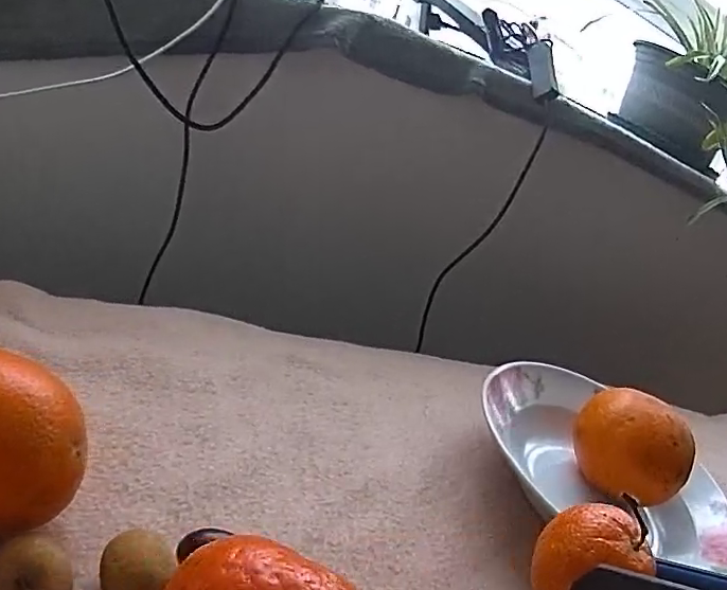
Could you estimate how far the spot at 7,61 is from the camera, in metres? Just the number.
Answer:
0.390
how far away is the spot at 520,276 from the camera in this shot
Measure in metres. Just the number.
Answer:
0.597
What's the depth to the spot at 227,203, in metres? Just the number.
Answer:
0.481
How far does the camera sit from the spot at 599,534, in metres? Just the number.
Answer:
0.152
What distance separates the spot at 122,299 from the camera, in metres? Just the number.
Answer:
0.485
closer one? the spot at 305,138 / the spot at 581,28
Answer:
spot at 305,138
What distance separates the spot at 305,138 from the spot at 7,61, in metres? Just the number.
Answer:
0.222
